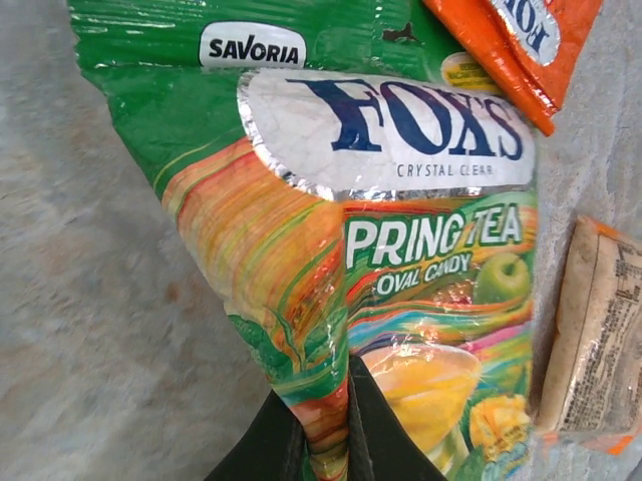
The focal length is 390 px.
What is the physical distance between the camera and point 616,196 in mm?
170

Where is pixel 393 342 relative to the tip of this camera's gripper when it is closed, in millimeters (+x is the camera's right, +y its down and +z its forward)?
(17, -8, 2)

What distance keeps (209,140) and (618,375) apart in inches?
7.39

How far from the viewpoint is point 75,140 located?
0.099 meters

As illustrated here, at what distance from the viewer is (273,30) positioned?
8.6cm

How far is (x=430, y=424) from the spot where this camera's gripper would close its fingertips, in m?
0.036

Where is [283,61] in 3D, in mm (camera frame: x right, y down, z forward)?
(-8, -41, 89)

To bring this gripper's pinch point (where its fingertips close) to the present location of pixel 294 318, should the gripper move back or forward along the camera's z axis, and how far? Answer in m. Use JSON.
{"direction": "back", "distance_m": 0.026}

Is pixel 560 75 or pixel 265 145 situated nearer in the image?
pixel 265 145

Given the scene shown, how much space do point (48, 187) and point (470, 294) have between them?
114 millimetres

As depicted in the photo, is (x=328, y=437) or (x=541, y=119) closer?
(x=328, y=437)

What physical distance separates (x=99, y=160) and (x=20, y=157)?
17 millimetres

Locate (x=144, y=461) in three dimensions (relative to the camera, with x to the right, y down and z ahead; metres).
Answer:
(-0.051, 0.064, 0.114)

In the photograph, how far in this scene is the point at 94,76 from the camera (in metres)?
0.070

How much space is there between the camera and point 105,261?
0.104m

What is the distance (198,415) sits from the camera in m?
0.118

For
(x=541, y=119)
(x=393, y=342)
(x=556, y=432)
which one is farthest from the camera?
(x=556, y=432)

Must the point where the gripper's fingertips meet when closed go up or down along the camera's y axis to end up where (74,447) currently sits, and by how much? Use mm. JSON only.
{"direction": "down", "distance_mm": 23}

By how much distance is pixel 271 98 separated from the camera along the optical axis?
2.63 inches

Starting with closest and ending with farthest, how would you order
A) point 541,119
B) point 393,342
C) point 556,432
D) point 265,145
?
1. point 265,145
2. point 393,342
3. point 541,119
4. point 556,432

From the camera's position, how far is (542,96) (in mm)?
123

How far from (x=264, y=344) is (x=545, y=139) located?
0.139 meters

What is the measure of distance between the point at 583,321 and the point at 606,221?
0.159 ft

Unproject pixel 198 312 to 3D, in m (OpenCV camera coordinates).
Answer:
(-0.035, 0.020, 0.114)

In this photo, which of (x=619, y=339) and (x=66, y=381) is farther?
(x=619, y=339)

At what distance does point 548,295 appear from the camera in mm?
162
